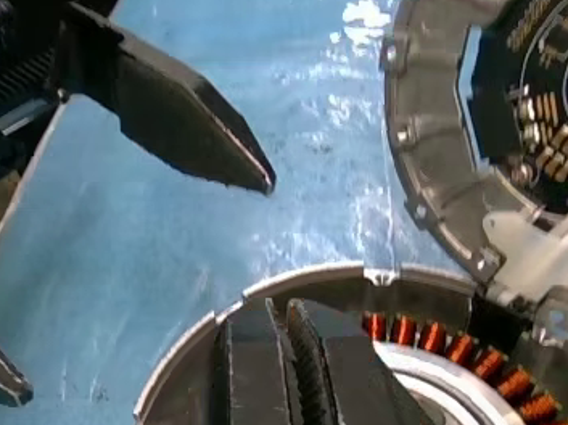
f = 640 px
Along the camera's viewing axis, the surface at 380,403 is 7.2 cm out.
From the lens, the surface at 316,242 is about 20.1 cm away.
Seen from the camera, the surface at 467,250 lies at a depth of 14.1 cm.
